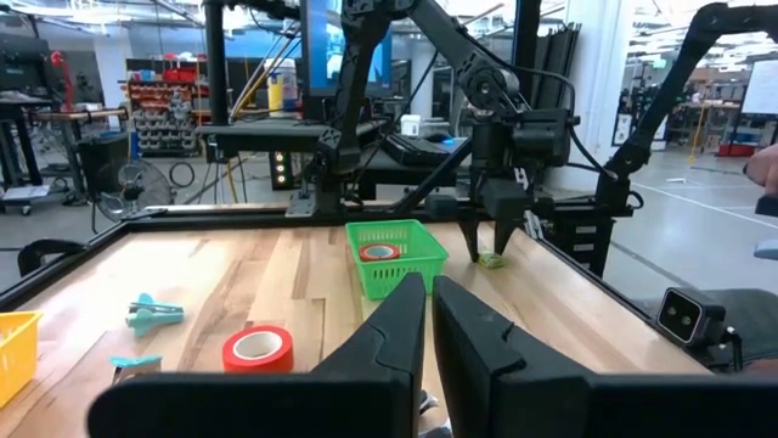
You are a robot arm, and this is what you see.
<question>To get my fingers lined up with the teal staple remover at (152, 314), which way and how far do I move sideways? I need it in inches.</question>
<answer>About 11 in to the left.</answer>
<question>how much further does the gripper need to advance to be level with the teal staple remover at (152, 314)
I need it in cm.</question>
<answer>That'd be 27 cm.</answer>
